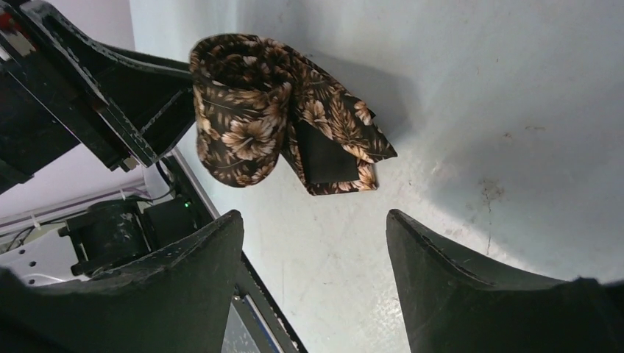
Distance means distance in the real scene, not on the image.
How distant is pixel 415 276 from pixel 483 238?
0.166ft

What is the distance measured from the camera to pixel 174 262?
0.279ft

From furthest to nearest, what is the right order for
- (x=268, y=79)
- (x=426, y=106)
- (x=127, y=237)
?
(x=127, y=237) > (x=268, y=79) > (x=426, y=106)

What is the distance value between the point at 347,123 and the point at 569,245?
0.329ft

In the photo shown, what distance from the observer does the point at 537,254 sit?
0.398 feet

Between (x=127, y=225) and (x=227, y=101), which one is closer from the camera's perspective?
(x=227, y=101)

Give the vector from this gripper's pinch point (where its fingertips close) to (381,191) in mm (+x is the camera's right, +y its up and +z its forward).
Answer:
(38, 10, 26)

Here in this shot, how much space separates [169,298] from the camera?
76mm

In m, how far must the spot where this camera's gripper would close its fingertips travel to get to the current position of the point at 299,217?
0.104

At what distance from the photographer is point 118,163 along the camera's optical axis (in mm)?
196

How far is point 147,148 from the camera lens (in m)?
0.203

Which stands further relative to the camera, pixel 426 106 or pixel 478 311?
pixel 426 106

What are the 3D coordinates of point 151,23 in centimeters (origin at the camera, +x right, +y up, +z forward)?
(-20.4, 19.2, 39.1)

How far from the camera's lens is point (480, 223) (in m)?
0.136

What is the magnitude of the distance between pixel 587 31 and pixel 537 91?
20mm

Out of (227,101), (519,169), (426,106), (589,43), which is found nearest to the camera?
(589,43)

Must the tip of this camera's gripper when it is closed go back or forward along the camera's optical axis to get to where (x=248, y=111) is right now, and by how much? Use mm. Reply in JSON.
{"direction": "forward", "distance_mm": 19}

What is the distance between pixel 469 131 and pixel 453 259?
6.5cm

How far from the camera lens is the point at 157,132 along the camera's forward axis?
217 mm

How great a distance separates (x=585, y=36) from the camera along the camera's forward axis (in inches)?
3.66

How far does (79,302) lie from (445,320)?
0.079 meters

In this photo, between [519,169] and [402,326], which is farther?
[402,326]

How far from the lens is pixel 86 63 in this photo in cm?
16.7

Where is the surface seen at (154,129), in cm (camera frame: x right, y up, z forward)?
(-10.9, 3.2, 21.5)

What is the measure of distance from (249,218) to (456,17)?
0.267m

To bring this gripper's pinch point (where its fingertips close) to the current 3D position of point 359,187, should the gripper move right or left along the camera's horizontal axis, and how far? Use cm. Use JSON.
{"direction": "right", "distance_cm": 2.6}

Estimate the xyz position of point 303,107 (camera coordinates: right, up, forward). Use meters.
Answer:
(-0.006, 0.040, 0.183)
